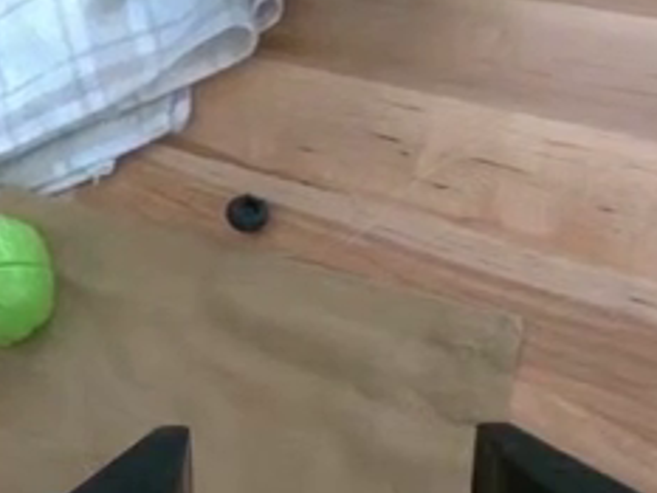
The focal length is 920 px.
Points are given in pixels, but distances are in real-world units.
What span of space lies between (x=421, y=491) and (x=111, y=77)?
0.676 ft

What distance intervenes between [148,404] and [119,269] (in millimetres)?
59

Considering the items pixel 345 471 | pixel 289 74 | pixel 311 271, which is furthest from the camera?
pixel 289 74

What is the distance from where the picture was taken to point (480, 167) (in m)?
0.334

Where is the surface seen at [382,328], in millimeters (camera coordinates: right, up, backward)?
(18, -29, -325)

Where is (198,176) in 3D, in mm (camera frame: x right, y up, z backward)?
(-53, 28, -371)

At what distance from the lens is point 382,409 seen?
31.5 cm

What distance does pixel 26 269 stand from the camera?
350 millimetres

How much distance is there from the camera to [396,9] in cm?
36.7

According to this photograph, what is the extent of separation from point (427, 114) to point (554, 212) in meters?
0.062

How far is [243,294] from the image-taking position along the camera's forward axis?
1.137 ft

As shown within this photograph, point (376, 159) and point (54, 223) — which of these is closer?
point (376, 159)

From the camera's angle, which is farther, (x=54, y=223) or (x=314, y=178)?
(x=54, y=223)

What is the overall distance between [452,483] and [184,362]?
11.1 centimetres

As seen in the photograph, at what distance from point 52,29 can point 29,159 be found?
57 mm

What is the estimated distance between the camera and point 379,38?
36.5 centimetres

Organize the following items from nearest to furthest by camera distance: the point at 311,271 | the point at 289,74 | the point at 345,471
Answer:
the point at 345,471 → the point at 311,271 → the point at 289,74

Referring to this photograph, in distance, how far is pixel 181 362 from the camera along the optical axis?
1.134ft

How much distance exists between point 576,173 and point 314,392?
0.118 meters

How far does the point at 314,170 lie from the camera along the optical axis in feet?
1.164

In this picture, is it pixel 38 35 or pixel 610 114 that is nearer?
pixel 610 114

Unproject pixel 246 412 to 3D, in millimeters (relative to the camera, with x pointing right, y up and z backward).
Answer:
(-30, -61, -331)

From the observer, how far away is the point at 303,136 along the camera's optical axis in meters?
0.362
